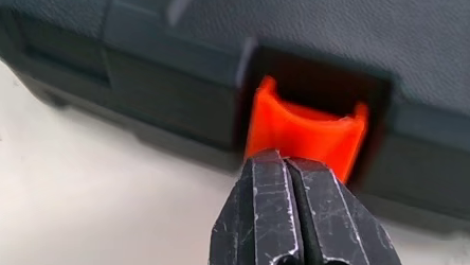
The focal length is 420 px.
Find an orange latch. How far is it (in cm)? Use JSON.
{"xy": [302, 131], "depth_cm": 9.1}
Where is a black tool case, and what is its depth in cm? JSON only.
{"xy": [443, 13], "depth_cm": 10.4}
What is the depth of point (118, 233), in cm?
13.6
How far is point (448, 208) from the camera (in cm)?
11.4
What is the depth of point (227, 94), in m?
0.103
